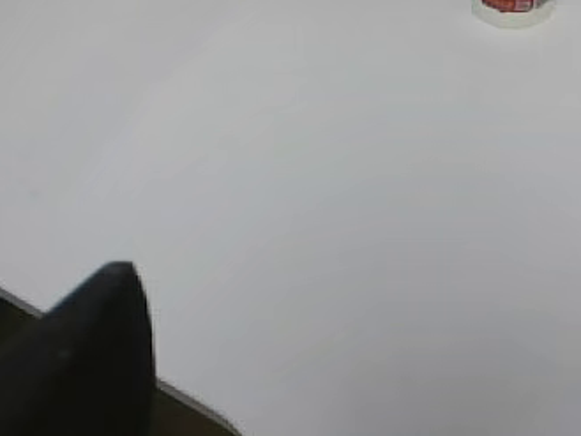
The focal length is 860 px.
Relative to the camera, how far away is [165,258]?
1.328 ft

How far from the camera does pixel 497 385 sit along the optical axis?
352mm

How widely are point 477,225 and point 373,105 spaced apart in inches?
3.45

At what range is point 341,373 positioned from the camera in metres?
0.36

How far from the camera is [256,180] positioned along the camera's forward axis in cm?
42.1

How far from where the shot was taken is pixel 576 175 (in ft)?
1.31

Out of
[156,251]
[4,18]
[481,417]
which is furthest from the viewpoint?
[4,18]

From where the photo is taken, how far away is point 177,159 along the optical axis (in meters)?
0.43

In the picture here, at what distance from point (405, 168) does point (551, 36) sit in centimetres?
11.8

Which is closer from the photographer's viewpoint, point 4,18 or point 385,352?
point 385,352

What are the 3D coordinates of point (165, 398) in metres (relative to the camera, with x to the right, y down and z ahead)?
(-0.051, 0.074, 0.377)

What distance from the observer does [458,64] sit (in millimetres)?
446

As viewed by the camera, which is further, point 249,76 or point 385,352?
point 249,76

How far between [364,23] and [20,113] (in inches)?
7.29

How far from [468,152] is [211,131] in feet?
0.42

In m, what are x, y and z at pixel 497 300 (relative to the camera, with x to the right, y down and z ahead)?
(0.089, 0.036, 0.371)

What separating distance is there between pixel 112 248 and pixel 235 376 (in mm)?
89

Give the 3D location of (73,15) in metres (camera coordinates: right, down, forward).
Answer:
(-0.121, -0.114, 0.497)

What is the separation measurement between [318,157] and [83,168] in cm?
11.4

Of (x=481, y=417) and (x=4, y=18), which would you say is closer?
(x=481, y=417)

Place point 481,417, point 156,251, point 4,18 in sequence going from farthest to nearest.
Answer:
point 4,18 → point 156,251 → point 481,417

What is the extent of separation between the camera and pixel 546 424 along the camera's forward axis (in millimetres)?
341

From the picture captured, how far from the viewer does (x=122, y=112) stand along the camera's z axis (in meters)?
0.45
